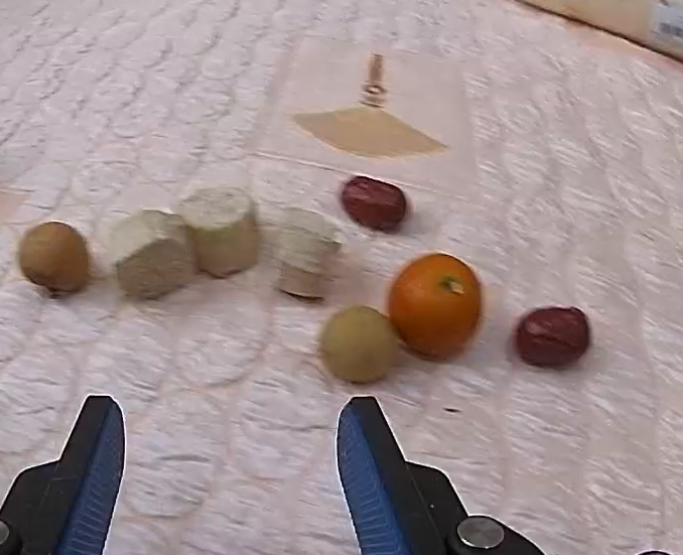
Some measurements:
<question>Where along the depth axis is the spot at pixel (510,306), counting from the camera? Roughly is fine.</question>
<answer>23 cm</answer>
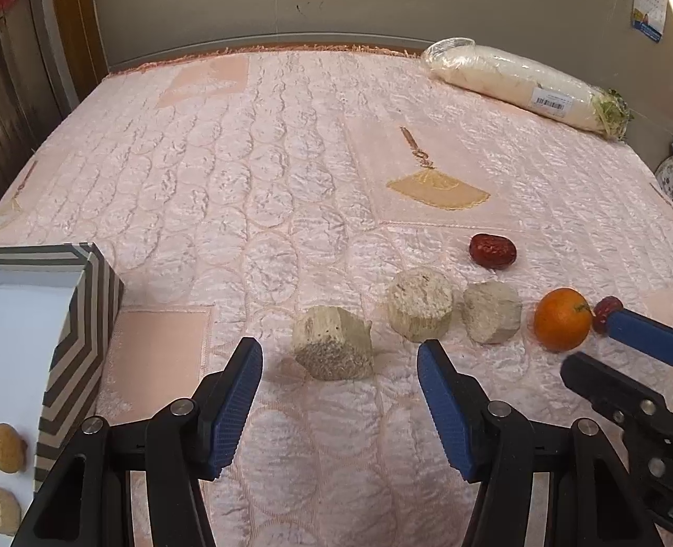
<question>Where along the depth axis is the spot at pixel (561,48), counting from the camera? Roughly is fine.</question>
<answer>48 cm</answer>
